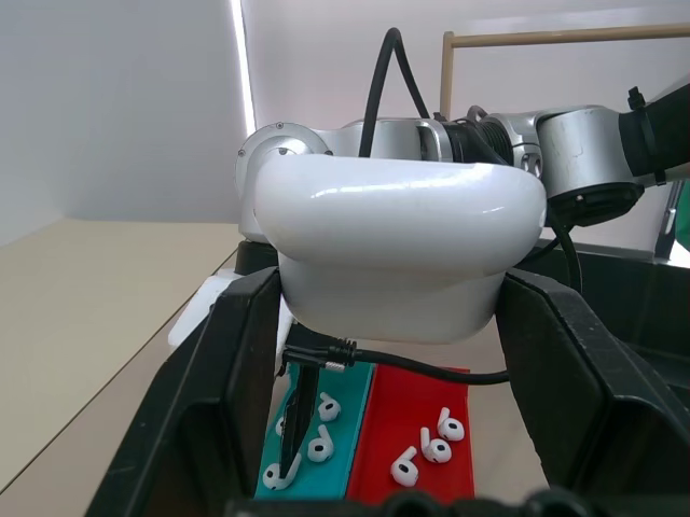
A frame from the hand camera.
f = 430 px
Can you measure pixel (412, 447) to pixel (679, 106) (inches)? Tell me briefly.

Approximately 10 in.

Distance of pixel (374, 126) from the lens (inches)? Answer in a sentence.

I'd say 9 in.

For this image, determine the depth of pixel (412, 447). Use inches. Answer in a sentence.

I'd estimate 11 in.

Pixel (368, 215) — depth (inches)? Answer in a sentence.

Pixel (368, 215) sits about 3 in away.

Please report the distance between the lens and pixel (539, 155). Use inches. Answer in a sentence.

That's 10 in.

